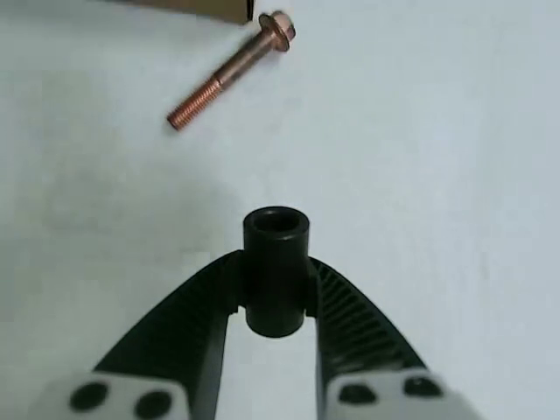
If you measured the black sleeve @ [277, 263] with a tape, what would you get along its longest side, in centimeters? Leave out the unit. 4.2
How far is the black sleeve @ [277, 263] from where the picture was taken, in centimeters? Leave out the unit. 11.6
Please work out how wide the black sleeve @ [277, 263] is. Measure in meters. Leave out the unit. 0.022
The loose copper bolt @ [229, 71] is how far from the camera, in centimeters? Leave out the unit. 18.9
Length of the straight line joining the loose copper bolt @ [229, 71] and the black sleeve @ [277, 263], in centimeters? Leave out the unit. 11.3
